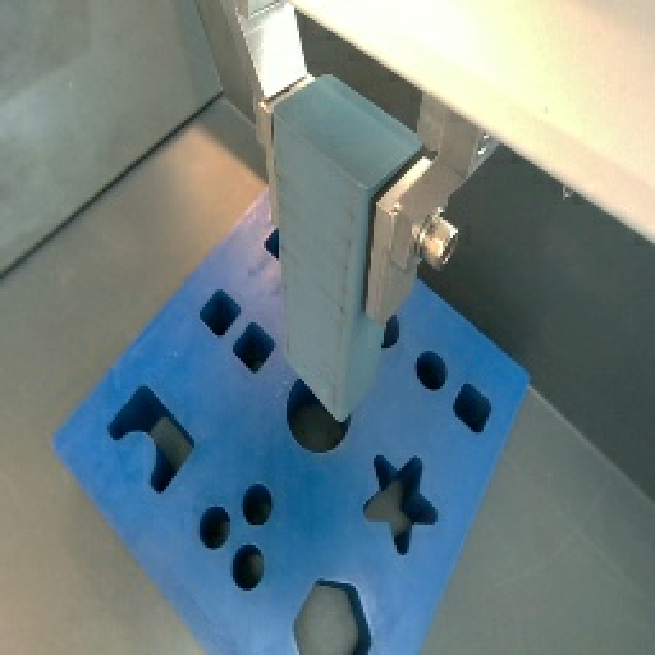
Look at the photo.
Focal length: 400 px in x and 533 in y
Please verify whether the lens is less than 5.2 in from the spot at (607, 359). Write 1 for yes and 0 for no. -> 0
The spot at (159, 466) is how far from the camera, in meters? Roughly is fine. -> The camera is 0.25 m from the spot at (159, 466).
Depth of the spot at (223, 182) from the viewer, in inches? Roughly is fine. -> Close to 16 in.
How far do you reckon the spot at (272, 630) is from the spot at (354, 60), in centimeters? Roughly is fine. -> The distance is about 32 cm.
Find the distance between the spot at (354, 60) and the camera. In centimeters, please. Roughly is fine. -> I'd say 33 cm.
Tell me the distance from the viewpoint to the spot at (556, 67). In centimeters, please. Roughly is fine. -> 7 cm.
